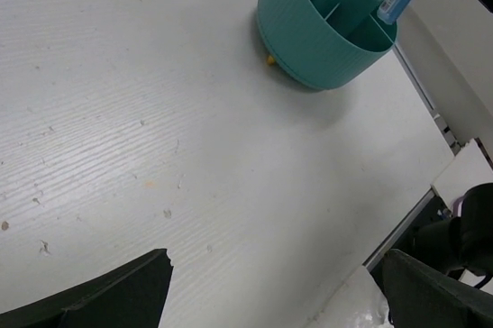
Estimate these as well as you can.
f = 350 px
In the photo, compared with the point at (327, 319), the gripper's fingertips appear higher.
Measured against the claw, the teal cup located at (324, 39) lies right.
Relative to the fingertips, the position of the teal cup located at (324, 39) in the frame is higher.
